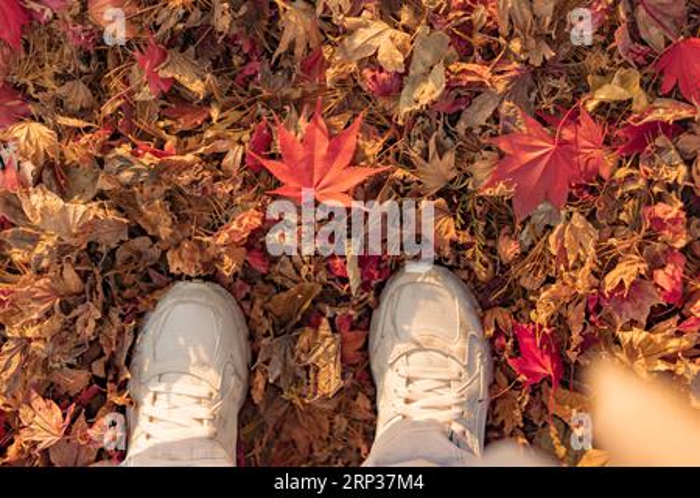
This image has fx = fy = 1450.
Input: Let's figure out how wide the white sneaker seen at x=431, y=355 is. (Unit: m) No need to be exact. Format: JSON
Output: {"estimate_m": 0.1}
Input: What's the range from the camera to the red maple leaf seen at x=318, y=162, in m? No need to be exact. Format: JSON
Output: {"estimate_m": 1.3}
Input: Taking depth into account, what's the distance between the red maple leaf seen at x=318, y=162 and the white sneaker seen at x=431, y=355, in m? No need to be exact. Format: JSON
Output: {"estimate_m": 0.2}
